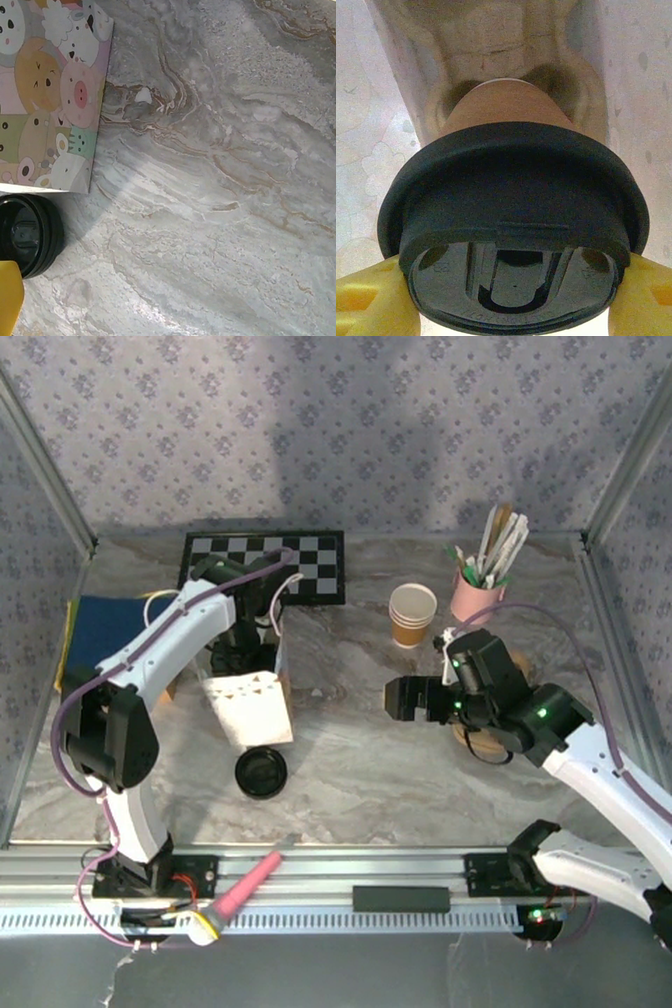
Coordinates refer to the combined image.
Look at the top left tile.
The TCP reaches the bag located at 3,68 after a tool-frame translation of 14 centimetres to the left, 2 centimetres up and 19 centimetres forward.
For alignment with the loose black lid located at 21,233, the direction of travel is left.
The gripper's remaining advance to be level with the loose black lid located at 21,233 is 22 centimetres.
